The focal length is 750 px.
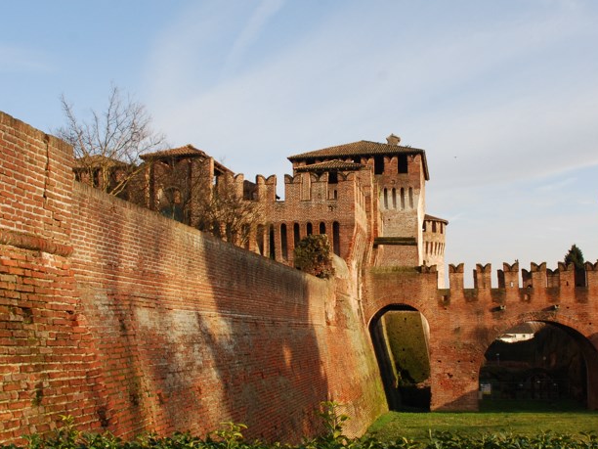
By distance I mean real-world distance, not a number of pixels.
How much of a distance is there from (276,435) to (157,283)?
4.60 metres

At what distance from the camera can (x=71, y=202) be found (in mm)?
7191

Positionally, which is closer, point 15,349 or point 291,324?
point 15,349

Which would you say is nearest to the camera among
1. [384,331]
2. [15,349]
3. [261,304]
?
[15,349]

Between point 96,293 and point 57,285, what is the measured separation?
120cm

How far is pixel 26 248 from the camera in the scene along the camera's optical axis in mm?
6244

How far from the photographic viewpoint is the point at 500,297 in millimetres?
29059

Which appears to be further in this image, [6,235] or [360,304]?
[360,304]

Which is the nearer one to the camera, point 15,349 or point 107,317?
point 15,349

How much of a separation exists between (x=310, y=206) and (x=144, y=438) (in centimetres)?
2454

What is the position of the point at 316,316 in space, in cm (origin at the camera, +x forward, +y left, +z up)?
(1959, -46, -242)

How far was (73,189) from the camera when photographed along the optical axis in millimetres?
7475

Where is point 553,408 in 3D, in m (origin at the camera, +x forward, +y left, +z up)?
(29.83, -10.41, -7.52)

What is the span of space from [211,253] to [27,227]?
18.4 ft

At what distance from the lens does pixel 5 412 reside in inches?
218

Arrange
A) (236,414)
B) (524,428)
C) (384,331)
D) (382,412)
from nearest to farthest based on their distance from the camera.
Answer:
(236,414), (524,428), (382,412), (384,331)

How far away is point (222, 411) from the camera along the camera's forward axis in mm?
10749

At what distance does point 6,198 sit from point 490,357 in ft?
144

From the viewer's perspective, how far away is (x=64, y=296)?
22.1 feet

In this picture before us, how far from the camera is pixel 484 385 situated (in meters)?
36.5

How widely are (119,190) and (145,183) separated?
553cm

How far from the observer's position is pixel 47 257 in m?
6.53

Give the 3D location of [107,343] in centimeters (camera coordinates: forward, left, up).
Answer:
(780, 196, -123)
